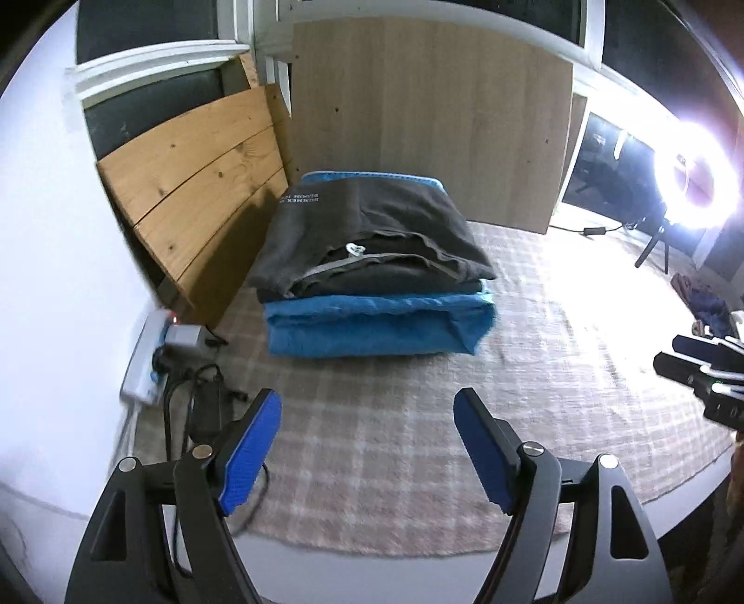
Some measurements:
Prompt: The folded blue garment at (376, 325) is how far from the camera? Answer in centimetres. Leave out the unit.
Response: 29.2

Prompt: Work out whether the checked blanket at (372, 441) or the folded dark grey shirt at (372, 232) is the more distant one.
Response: folded dark grey shirt

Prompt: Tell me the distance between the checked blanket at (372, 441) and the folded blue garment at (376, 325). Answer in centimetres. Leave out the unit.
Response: 11.8

